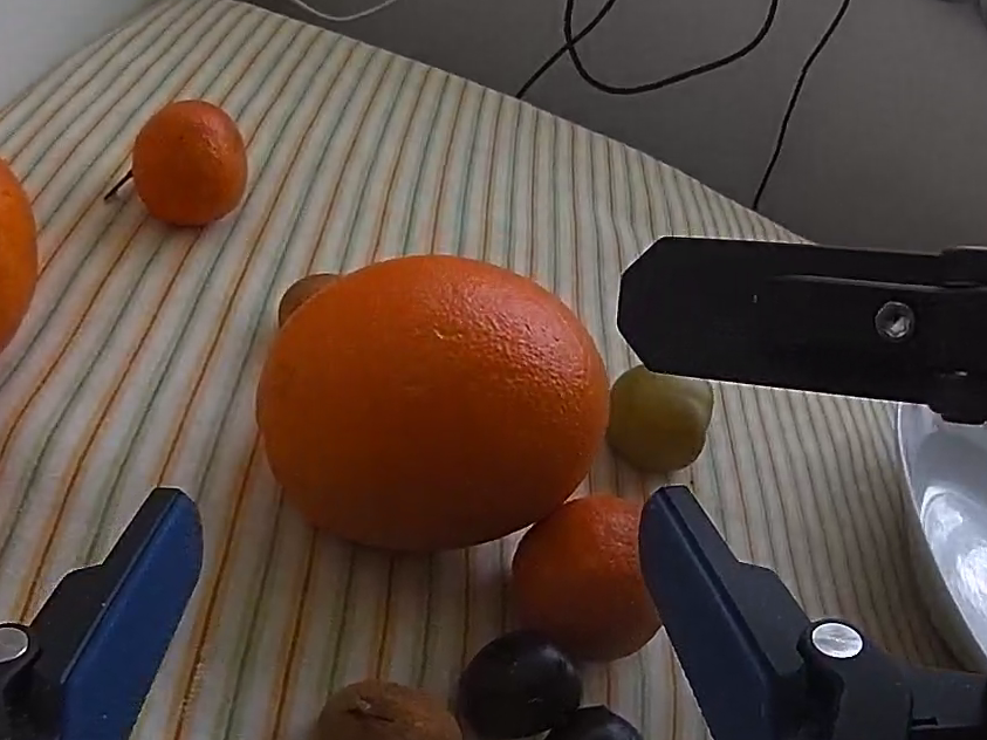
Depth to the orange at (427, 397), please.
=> About 13.2 centimetres.
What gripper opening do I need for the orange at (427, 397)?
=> Around 7.3 centimetres across.
